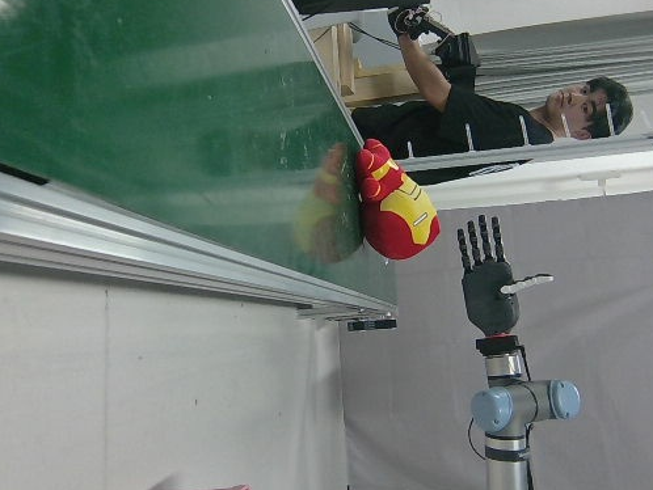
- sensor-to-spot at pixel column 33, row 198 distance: 20.0 centimetres
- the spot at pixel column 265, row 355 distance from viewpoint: 108.7 centimetres
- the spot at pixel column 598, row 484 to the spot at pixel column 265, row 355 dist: 102.9 centimetres
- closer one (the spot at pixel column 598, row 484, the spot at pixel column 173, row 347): the spot at pixel column 173, row 347
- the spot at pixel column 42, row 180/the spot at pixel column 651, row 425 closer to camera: the spot at pixel column 42, row 180
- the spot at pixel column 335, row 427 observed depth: 163.5 centimetres
